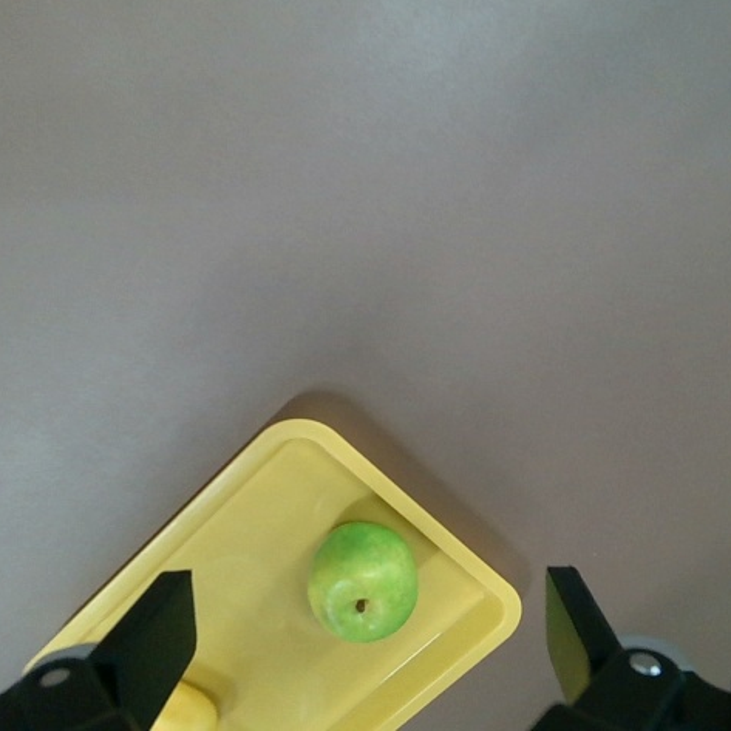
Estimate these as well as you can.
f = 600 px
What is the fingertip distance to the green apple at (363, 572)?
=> 10.2 inches.
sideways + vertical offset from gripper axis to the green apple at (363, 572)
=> 0.7 inches left / 4.4 inches down.
